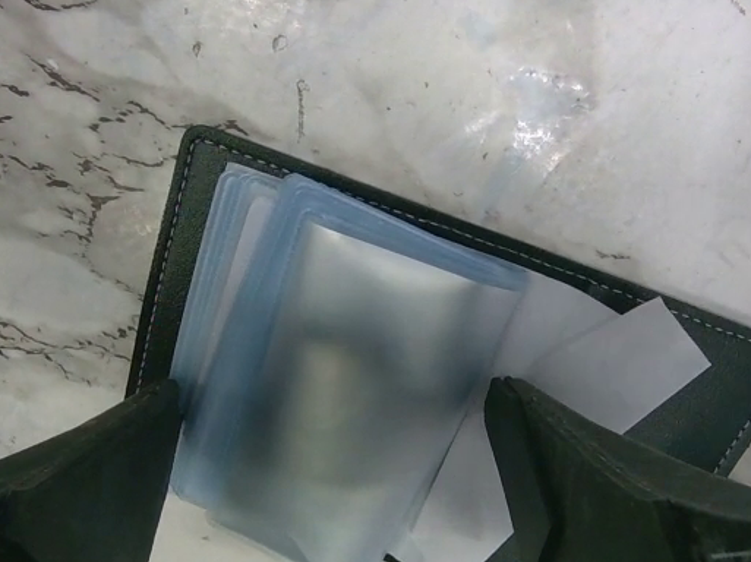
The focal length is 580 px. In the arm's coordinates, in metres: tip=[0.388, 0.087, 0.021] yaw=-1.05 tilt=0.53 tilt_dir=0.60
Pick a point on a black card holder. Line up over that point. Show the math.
Black card holder: at (706, 426)
Spot straight below the gripper: (342, 392)
Offset right in the picture ≈ 0.097 m
Offset up in the picture ≈ -0.013 m
Picture right, in the arm's axes = (cos(yaw), sin(yaw)) = (cos(-1.05), sin(-1.05)) = (0.498, -0.867)
Picture up, in the arm's axes = (-sin(yaw), cos(yaw)) = (0.867, 0.498)
Move = offset right * picture right + offset up * picture up = 0.097 * (0.498, -0.867) + (-0.013) * (0.867, 0.498) = (0.037, -0.091) m
Goal = tip + move = (0.388, 0.087) + (0.037, -0.091) = (0.425, -0.004) m
Length of the move = sqrt(0.037^2 + (-0.091)^2) = 0.098 m
Lined up to begin with (within 0.02 m)? 0.098 >= 0.02, so no
